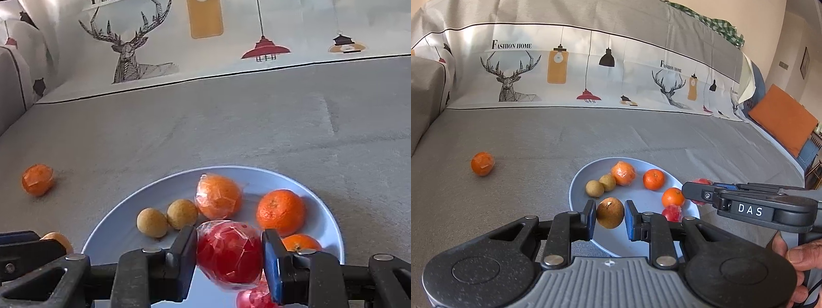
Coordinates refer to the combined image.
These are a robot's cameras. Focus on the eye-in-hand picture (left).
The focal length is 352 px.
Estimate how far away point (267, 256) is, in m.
0.115
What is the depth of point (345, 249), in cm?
25.0
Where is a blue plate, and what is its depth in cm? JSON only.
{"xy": [122, 227], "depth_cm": 28.6}
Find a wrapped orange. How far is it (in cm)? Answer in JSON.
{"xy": [37, 179], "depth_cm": 35.7}
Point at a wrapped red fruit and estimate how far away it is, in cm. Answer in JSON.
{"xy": [230, 250], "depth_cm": 12.5}
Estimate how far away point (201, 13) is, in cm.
59.5
